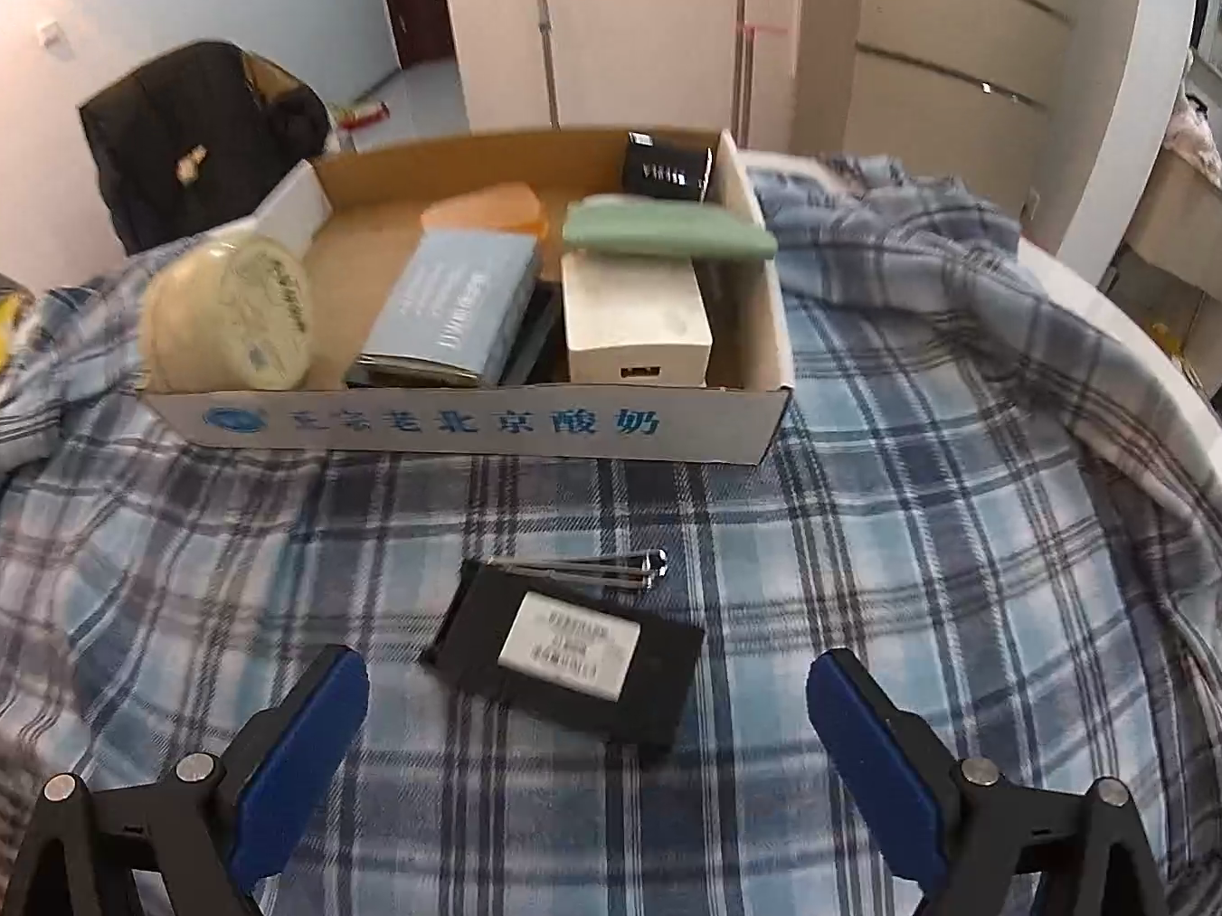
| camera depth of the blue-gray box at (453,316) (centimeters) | 17.6 |
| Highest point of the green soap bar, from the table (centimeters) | 5.7 |
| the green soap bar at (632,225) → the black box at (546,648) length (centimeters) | 13.3 |
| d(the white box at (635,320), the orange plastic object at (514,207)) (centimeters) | 11.9 |
